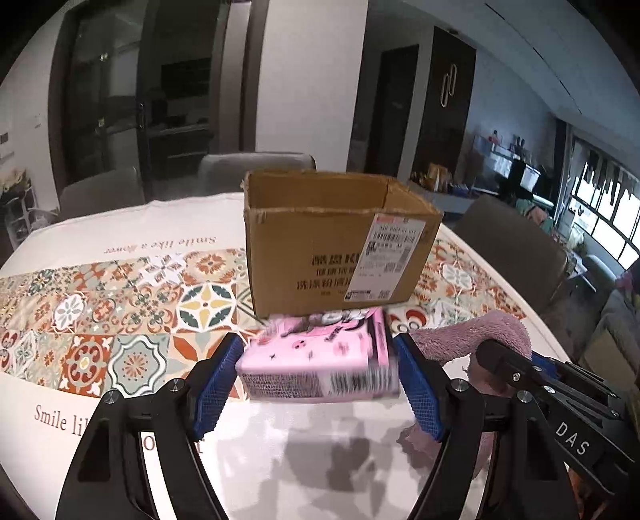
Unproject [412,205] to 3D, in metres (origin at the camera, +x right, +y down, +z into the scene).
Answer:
(0.136, -0.096, 0.325)

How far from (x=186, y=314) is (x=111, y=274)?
0.21 meters

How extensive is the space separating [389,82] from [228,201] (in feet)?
10.43

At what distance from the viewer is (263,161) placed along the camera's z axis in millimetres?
667

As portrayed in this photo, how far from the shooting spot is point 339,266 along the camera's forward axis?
0.907ft

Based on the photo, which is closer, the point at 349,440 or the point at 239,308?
the point at 349,440

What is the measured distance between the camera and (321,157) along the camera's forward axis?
1.40 metres

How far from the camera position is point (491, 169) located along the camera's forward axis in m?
2.48

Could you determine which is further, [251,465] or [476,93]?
[476,93]

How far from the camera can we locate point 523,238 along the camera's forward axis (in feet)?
1.47

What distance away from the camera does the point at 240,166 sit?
2.149 feet

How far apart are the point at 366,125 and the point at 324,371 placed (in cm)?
379.9

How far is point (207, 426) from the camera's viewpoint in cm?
6.7

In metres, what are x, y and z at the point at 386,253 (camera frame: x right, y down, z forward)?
(0.081, -0.022, 0.282)

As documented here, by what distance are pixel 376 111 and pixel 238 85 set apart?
8.310ft

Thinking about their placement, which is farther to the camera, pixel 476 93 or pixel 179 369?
pixel 476 93

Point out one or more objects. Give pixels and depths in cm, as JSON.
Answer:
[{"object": "tile-patterned cloth", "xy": [120, 304], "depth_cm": 28.5}, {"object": "open cardboard box", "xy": [336, 244], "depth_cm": 25.6}, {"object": "pink tissue pack", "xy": [320, 360], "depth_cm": 10.0}]

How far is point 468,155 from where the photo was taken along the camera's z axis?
7.411 ft
